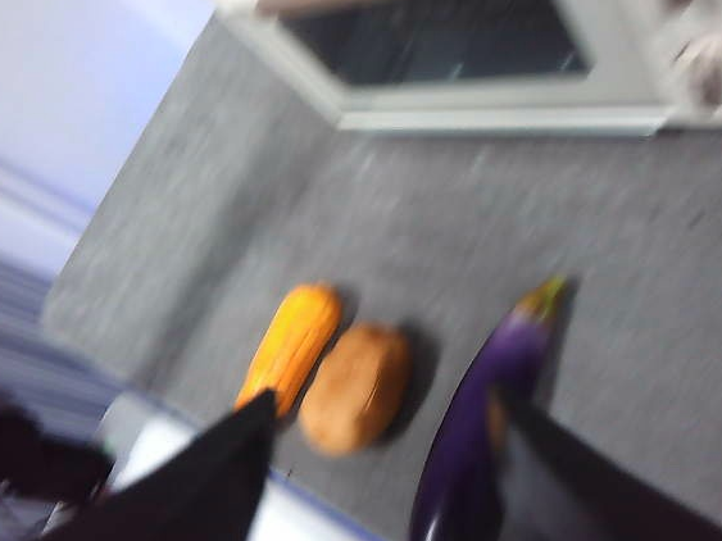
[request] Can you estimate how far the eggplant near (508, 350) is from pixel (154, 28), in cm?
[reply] roughly 151.6 cm
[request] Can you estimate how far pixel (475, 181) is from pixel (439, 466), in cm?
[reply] roughly 22.6 cm
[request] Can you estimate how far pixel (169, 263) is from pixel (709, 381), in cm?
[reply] roughly 55.0 cm
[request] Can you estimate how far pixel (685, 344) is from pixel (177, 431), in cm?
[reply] roughly 42.3 cm
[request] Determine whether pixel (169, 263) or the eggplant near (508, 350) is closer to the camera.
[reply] the eggplant near (508, 350)
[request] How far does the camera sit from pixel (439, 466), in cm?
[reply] roughly 31.9 cm
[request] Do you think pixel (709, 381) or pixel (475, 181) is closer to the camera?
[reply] pixel (709, 381)
